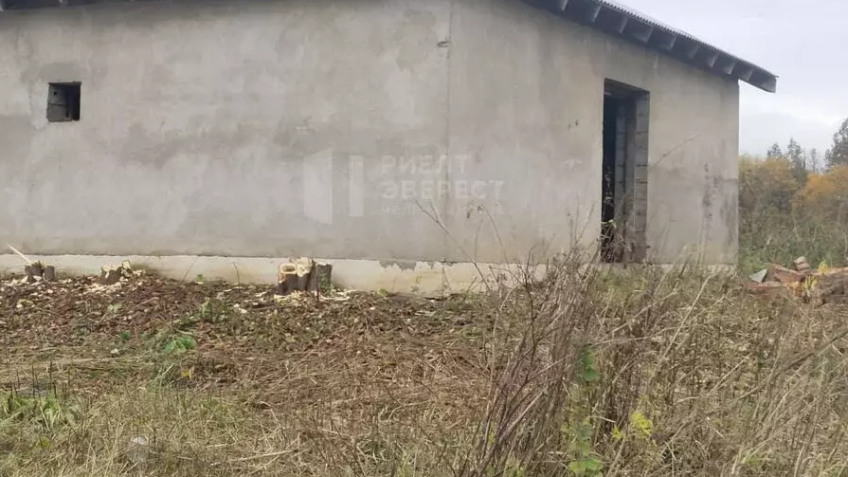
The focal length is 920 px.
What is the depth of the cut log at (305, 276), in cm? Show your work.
Endpoints: (305, 257), (305, 291)
Actual size ~ 31.3 cm
Size in pixels = 291 - 257 = 34 px
Depth = focal length * actual size / size in pixels = 920 * 31.3 / 34 = 846.9 cm
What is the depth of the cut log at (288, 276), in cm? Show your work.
Endpoints: (288, 262), (288, 294)
Actual size ~ 30.5 cm
Size in pixels = 294 - 262 = 32 px
Depth = focal length * actual size / size in pixels = 920 * 30.5 / 32 = 876.9 cm
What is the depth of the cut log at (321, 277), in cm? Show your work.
Endpoints: (319, 263), (319, 294)
Actual size ~ 29.4 cm
Size in pixels = 294 - 263 = 31 px
Depth = focal length * actual size / size in pixels = 920 * 29.4 / 31 = 872.5 cm
